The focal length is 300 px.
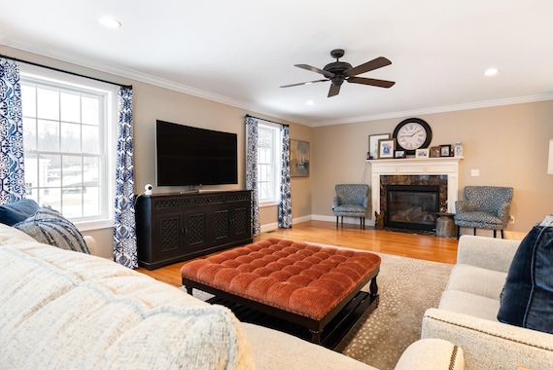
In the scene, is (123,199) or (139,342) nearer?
(139,342)

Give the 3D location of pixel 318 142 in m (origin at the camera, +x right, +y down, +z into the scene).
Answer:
(1.05, -1.06, 7.50)

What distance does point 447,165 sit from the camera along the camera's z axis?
571 cm

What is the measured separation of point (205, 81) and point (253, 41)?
1.46 metres

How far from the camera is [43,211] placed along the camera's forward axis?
5.32 feet

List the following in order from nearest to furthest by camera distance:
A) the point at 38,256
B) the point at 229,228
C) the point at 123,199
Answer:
the point at 38,256, the point at 123,199, the point at 229,228

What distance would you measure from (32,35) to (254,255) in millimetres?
2952

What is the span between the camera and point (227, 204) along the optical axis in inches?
184

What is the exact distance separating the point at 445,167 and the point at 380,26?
13.1 feet

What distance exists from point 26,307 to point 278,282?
1647mm

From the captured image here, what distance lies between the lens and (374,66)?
2.86 metres

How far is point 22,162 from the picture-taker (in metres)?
2.94

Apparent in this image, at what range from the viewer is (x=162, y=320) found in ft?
1.23

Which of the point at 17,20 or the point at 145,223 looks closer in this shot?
the point at 17,20

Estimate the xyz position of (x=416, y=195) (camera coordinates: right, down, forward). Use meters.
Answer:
(2.88, 0.21, 6.11)

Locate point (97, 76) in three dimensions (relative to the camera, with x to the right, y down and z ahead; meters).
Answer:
(-2.13, -1.29, 3.57)

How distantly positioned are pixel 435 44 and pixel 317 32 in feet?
4.20

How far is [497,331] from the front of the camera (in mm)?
941

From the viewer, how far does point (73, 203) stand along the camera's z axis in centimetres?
350

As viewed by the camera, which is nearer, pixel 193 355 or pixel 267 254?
pixel 193 355

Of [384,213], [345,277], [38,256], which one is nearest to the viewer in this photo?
[38,256]

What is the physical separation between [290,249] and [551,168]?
2.39 metres

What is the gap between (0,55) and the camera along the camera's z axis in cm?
283
